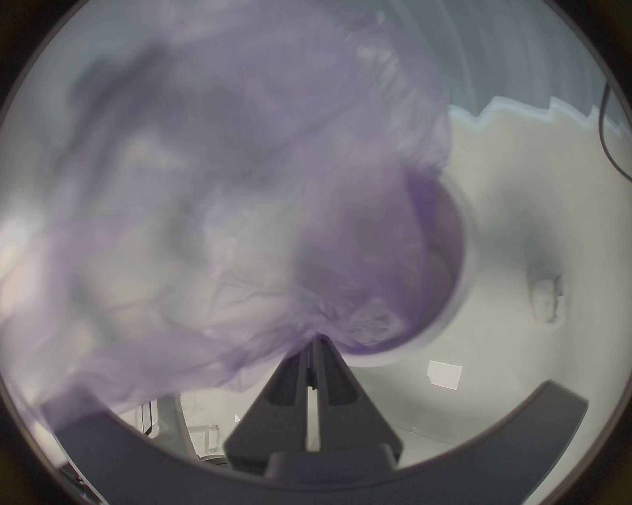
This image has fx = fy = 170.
The surface at <448, 355>: less than 13in from camera? (Y/N)
Y
What's the depth of the surface at <426, 376> in this frame, in inches?
7.7in
need distance the surface at <426, 376> to the surface at <448, 355>
Measure in inches.
1.8in
